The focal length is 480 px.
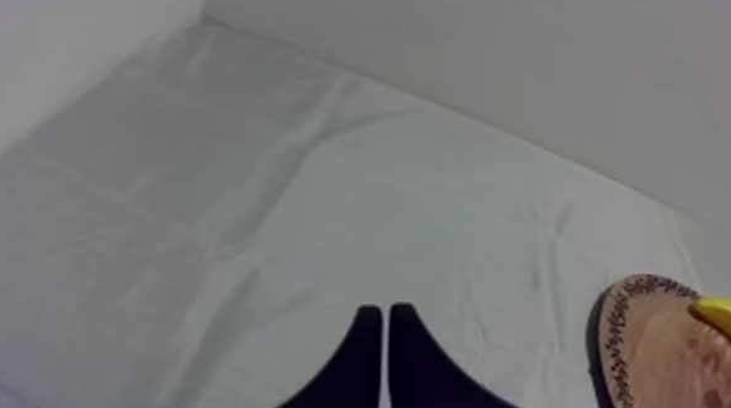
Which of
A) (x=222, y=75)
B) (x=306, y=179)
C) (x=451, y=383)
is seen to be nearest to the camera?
(x=451, y=383)

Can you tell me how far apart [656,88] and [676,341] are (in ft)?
1.03

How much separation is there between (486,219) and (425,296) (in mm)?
127

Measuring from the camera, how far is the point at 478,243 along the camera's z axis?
43.0cm

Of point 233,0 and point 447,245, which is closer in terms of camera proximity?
point 447,245

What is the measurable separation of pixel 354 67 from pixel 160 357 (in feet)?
1.46

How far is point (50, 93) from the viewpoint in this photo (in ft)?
1.34

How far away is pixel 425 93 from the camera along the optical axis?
1.985 feet

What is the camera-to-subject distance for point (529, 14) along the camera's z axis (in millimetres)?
513

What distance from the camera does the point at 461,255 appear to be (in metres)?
0.41

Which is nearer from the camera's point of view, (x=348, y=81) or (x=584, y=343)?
(x=584, y=343)

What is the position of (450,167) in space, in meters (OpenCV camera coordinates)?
(0.090, -0.039, 0.509)

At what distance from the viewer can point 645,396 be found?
0.32m

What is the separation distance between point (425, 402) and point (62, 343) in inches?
11.64

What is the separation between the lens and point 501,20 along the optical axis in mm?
527

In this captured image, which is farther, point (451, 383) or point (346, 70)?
point (346, 70)

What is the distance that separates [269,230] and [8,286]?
0.22 m

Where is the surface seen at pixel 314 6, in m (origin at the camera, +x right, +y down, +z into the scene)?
(-0.066, -0.253, 0.579)

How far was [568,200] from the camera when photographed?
52.2 centimetres

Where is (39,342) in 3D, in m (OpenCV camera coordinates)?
(-0.220, 0.094, 0.260)

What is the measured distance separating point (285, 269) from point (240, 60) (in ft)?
1.09

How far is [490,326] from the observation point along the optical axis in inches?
14.18

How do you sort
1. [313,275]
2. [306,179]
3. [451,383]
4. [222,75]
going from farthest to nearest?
1. [222,75]
2. [306,179]
3. [313,275]
4. [451,383]
